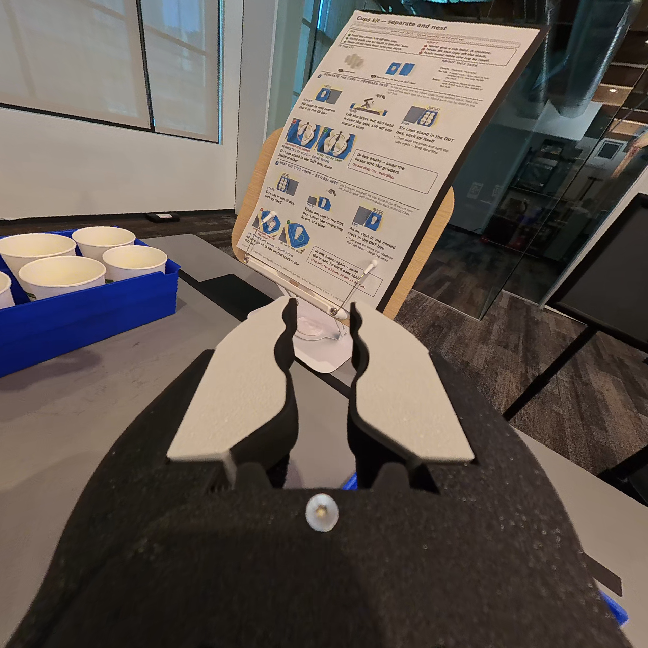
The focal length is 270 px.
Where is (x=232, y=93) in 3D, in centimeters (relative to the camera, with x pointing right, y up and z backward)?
(-97.4, 243.9, -287.9)

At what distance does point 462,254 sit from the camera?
466.6 centimetres

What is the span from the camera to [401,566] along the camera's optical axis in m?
0.043

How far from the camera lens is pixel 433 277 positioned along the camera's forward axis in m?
3.288

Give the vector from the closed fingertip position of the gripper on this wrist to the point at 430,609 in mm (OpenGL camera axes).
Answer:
(16, -51, 104)

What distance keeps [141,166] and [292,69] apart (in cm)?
190.3

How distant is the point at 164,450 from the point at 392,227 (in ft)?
1.228

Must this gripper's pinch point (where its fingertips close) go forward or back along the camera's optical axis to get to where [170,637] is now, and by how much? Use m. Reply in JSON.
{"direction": "back", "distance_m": 0.107}

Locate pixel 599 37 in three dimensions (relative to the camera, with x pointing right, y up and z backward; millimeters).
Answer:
(3392, 3521, -3347)

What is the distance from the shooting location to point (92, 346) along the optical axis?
42.0cm

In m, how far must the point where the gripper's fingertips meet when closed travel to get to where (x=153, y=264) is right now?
0.470

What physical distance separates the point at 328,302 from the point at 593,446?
6.567 ft

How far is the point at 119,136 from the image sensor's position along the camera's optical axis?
232.3 cm

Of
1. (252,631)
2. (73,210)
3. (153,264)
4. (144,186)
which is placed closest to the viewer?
(252,631)

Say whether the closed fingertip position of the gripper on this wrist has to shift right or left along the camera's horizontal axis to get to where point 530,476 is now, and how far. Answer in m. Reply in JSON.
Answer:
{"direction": "right", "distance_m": 0.045}

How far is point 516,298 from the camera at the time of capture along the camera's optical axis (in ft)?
10.987

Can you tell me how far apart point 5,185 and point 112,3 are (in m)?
1.543

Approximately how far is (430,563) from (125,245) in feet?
1.954

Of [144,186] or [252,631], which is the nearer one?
[252,631]

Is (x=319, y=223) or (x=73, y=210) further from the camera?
(x=73, y=210)

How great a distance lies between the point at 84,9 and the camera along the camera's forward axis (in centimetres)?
190.5

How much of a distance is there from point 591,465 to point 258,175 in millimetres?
2021

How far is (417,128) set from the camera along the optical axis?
1.195ft

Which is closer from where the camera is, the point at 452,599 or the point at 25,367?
the point at 452,599

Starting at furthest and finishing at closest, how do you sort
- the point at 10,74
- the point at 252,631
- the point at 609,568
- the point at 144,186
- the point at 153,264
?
1. the point at 144,186
2. the point at 10,74
3. the point at 153,264
4. the point at 609,568
5. the point at 252,631

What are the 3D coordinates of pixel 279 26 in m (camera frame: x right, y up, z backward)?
(-0.428, 2.892, -2.643)

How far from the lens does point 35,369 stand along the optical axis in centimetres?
36.9
